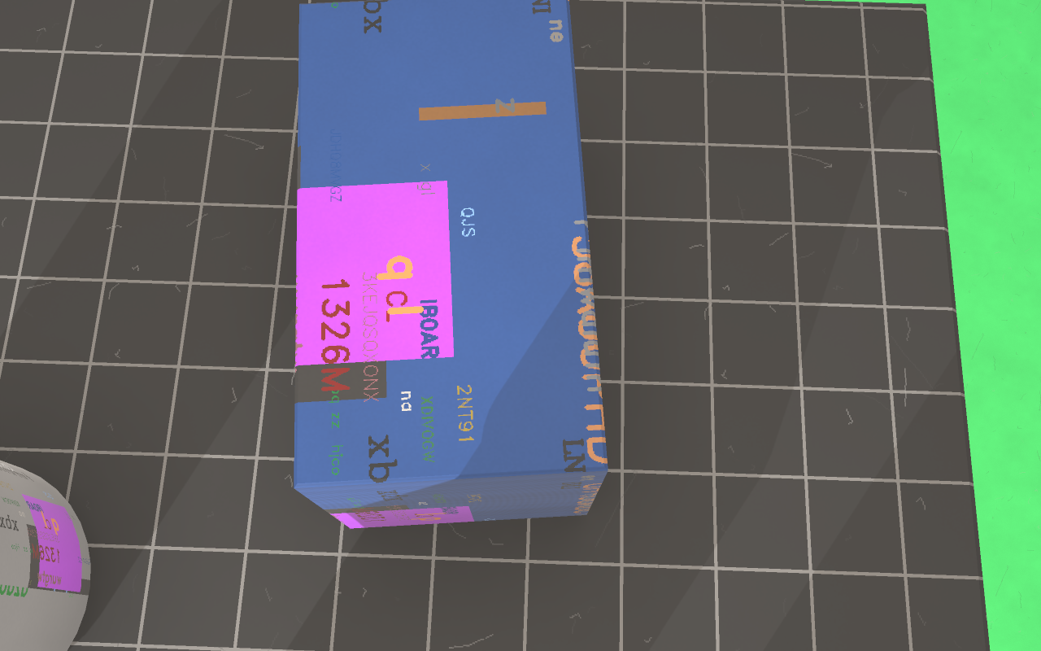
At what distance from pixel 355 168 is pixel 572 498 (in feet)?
0.300

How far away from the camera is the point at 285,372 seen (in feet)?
0.939

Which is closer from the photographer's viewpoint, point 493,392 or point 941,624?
point 493,392

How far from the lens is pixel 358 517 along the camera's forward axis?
0.829ft

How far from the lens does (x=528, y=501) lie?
0.794 ft

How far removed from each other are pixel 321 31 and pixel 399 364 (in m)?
0.083

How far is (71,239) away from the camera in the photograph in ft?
0.979

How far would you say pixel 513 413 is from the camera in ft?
0.683

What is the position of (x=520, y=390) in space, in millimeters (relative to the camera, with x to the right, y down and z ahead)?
(0, 13, 210)

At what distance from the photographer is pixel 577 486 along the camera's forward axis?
22.3 cm

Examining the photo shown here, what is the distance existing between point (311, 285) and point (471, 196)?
0.040 meters

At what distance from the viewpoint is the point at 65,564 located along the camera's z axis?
24.9cm

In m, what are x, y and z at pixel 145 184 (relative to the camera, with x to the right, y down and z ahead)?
(-0.112, -0.042, 0.304)

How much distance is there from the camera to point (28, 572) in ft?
0.754

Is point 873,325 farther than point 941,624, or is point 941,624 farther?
point 873,325

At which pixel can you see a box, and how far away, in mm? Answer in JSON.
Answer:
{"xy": [443, 265], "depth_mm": 218}

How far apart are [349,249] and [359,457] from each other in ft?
0.149

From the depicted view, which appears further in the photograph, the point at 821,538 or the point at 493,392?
the point at 821,538
